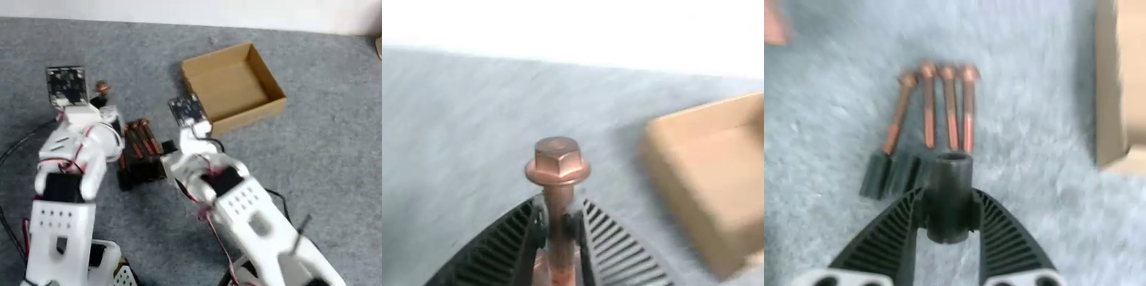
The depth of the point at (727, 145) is 0.40 metres.
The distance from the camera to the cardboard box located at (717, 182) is 0.36 metres.
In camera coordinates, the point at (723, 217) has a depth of 0.34 metres.
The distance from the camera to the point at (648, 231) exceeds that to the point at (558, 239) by 0.20 metres.
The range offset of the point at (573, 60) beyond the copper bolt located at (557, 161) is 0.36 metres.
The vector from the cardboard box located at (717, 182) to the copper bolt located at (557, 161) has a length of 0.30 metres.
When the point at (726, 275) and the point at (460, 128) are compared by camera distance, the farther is the point at (460, 128).
